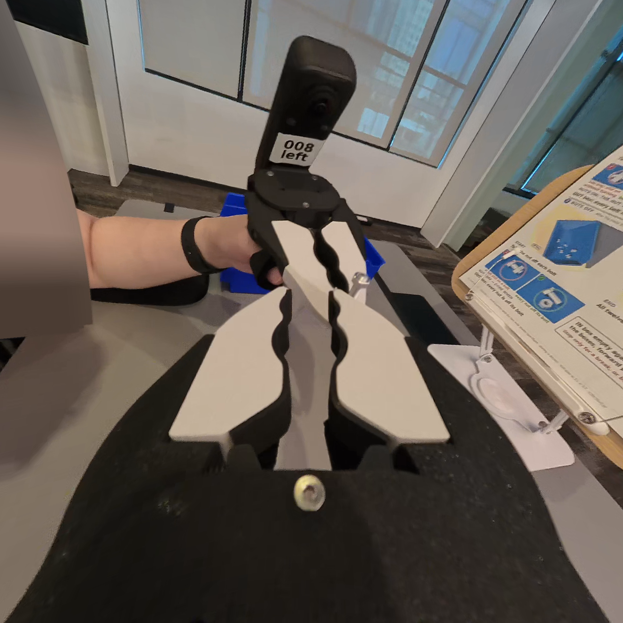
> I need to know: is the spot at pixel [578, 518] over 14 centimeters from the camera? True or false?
True
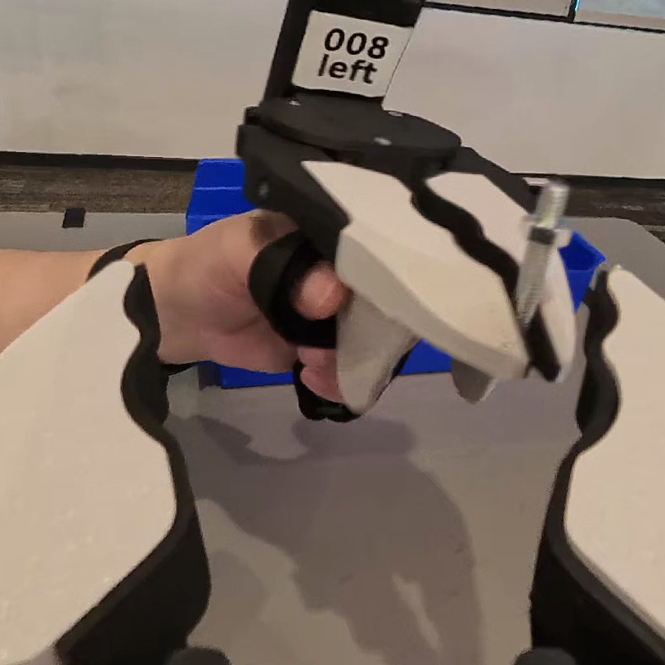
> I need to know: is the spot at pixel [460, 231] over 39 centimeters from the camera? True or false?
False
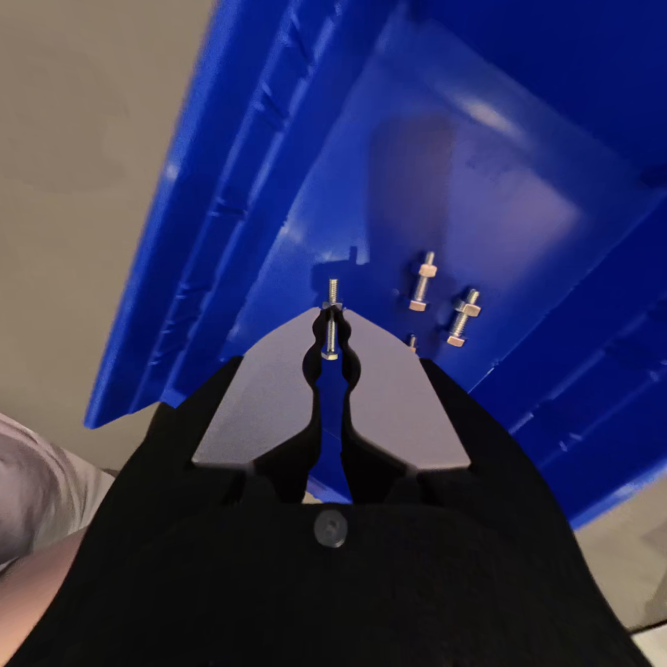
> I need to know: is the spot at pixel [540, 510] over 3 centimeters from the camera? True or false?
True
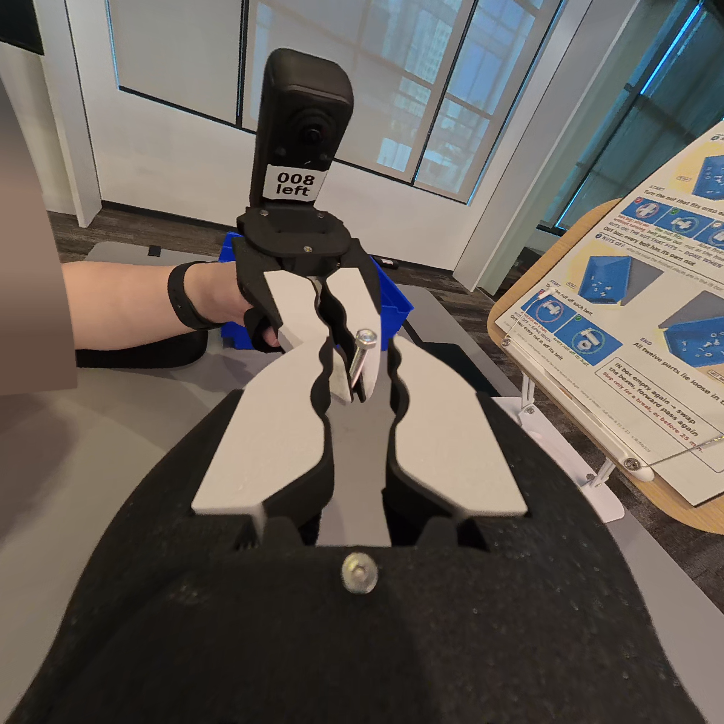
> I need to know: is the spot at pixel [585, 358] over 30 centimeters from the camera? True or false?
True
